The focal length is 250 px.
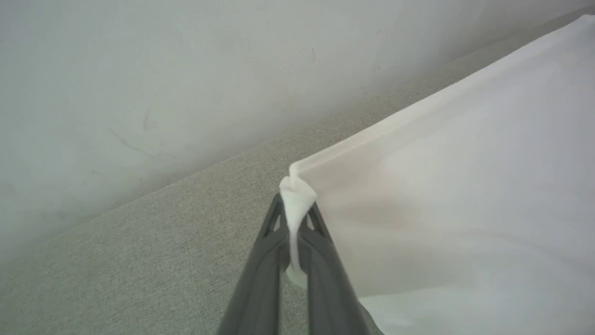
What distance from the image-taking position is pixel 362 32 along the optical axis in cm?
38.1

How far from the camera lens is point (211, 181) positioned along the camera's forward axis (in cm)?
23.5

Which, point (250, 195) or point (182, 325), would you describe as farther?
point (250, 195)

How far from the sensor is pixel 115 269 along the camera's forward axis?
18.8 cm

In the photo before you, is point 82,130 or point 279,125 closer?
point 82,130

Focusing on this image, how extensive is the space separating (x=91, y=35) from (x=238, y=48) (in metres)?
0.152

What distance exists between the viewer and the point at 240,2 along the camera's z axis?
0.282 metres

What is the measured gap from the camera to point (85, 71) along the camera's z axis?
265mm

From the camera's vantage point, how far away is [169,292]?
171mm

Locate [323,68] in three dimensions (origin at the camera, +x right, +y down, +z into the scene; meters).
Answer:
(0.041, -0.159, 0.399)

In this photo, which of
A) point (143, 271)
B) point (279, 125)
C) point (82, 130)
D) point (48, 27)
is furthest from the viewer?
point (279, 125)

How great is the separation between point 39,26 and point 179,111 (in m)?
0.157

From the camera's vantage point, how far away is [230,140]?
424 millimetres

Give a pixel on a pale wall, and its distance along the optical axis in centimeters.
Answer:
[133,63], 28.1 centimeters

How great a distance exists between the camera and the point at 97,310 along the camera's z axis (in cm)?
16.9

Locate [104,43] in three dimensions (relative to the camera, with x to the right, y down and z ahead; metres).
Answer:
(-0.200, -0.129, 0.255)

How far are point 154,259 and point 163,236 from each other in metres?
0.020

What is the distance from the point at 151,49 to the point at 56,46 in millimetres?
85
